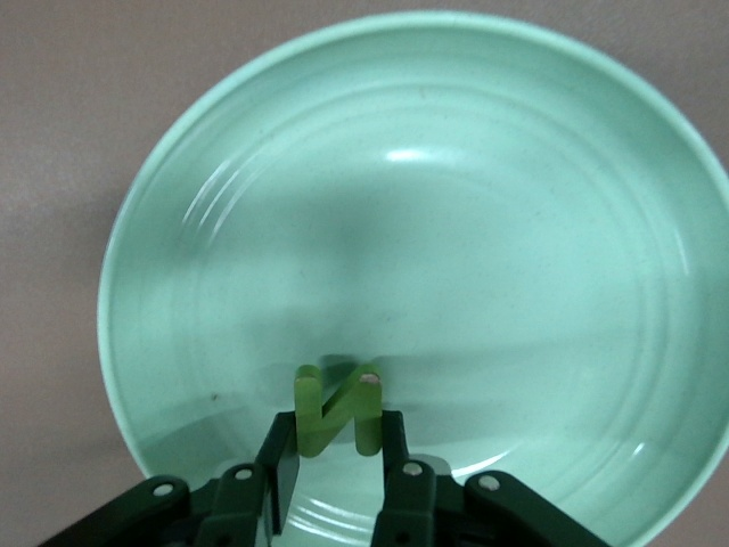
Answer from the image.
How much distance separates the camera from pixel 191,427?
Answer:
The camera sees pixel 191,427 at a depth of 6.1 in.
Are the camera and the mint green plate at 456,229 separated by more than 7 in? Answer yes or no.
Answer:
no
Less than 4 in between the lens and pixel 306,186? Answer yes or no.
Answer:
no
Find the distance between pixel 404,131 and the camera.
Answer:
The distance between the camera and pixel 404,131 comes out to 5.3 in.
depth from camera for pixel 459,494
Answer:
The image puts pixel 459,494 at a depth of 4.4 in.
